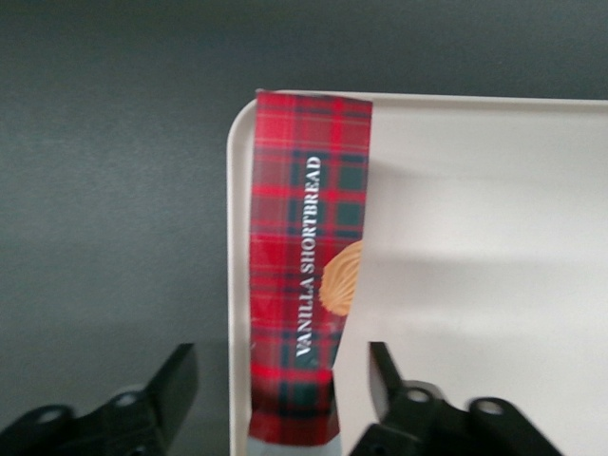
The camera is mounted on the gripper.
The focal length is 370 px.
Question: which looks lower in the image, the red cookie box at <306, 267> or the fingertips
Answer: the fingertips

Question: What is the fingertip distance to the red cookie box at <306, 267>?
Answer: 5.3cm

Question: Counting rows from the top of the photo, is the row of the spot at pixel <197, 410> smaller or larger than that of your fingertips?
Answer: larger

